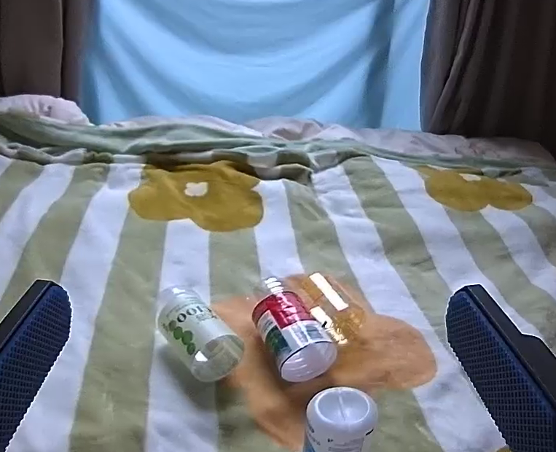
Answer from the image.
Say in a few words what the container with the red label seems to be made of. clear plastic
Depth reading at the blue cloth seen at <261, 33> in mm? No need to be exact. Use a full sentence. From the viewpoint of this photo, the blue cloth seen at <261, 33> is 1257 millimeters away.
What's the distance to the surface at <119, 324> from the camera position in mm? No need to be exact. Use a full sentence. From where the picture was taken, the surface at <119, 324> is about 508 millimeters away.
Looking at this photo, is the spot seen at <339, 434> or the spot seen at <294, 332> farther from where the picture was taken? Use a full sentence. Ranking the spot seen at <339, 434> and the spot seen at <294, 332> by depth, the farther comes out as the spot seen at <294, 332>.
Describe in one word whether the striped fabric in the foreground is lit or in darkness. lit
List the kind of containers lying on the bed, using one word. bottles
